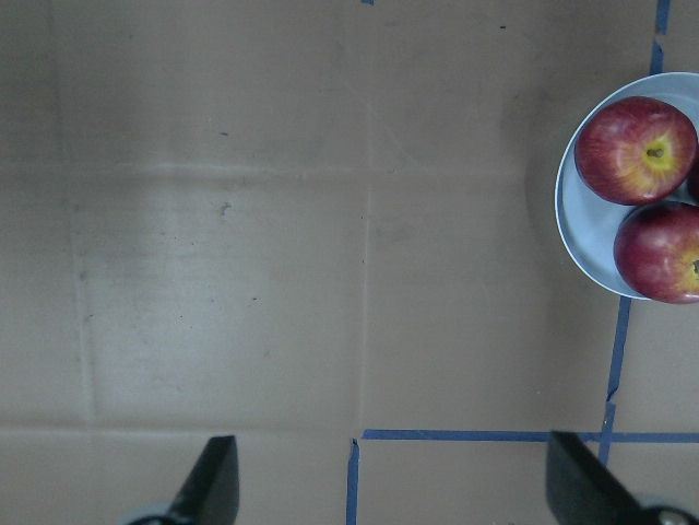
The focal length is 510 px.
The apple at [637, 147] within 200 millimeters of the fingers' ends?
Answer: No
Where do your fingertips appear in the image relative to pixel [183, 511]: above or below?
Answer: Above
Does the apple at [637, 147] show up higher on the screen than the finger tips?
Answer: Yes
